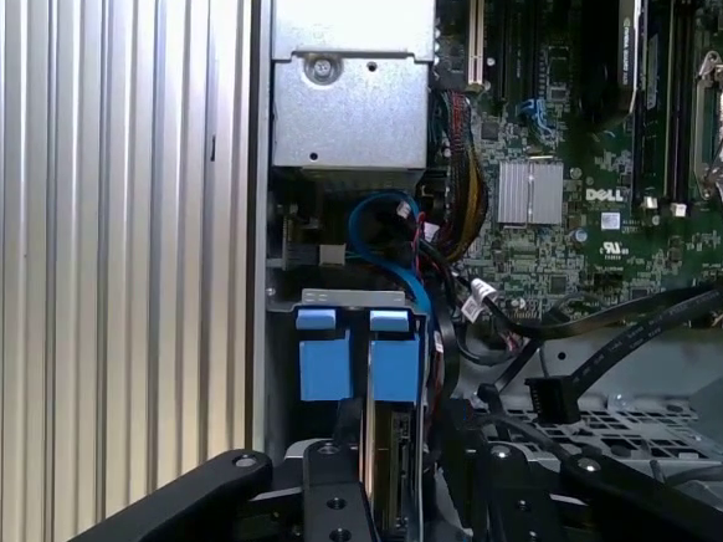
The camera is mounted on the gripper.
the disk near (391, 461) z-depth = 0.22 m
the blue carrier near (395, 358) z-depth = 0.21 m
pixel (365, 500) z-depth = 0.09 m
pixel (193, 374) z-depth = 0.37 m
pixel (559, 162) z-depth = 0.34 m
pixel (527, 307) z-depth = 0.34 m
